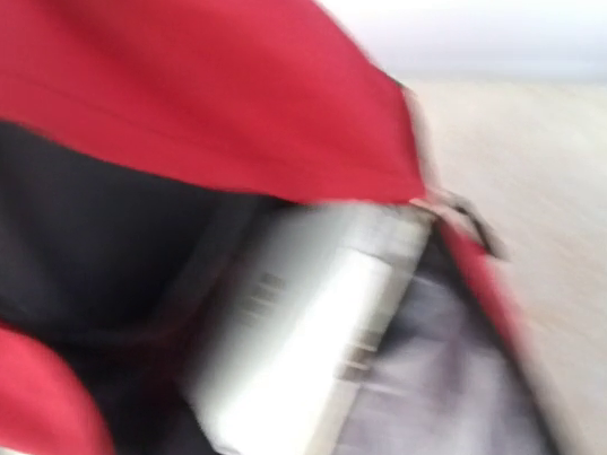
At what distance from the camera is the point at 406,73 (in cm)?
73.3

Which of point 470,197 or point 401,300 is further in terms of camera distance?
point 470,197

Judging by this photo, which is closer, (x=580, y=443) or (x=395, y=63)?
(x=580, y=443)

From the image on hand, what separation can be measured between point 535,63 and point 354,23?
0.789ft

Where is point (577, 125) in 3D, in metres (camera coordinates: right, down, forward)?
(0.271, -0.100, 0.537)

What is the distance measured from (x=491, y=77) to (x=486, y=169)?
0.502 ft

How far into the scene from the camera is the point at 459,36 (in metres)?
0.648

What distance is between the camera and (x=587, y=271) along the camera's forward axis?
43.7 centimetres

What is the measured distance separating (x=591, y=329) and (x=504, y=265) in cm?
9.7

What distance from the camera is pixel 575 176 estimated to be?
50.0 cm

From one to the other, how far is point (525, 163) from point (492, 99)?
113 mm

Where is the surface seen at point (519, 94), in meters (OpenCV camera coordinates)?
(0.238, -0.146, 0.605)

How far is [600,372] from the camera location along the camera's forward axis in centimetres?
38.1

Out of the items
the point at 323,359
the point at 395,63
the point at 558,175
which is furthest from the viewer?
the point at 395,63

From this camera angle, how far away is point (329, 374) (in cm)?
28.3

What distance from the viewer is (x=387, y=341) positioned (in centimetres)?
29.2

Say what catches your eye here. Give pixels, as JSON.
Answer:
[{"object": "pale box", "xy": [304, 339]}]

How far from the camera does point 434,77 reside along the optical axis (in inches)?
27.52
